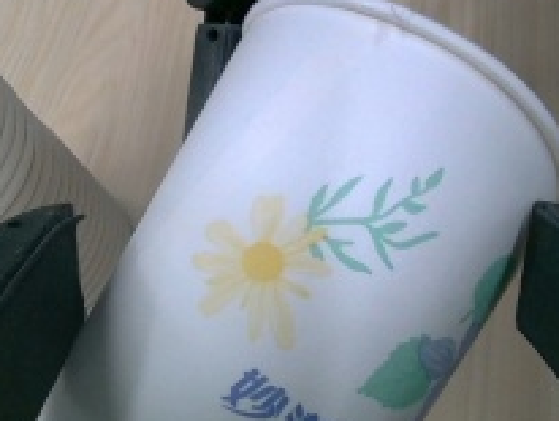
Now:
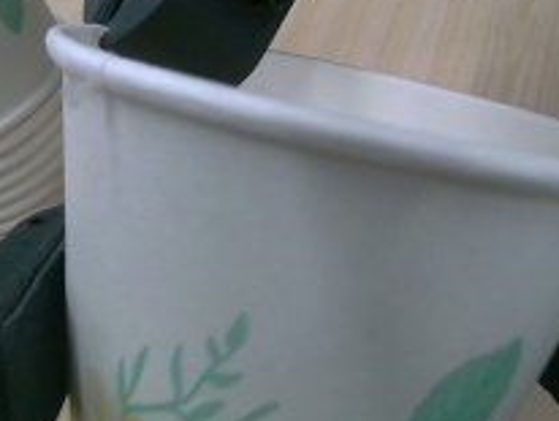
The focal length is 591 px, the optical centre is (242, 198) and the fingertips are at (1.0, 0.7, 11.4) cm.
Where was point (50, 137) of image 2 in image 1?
[1, 165]
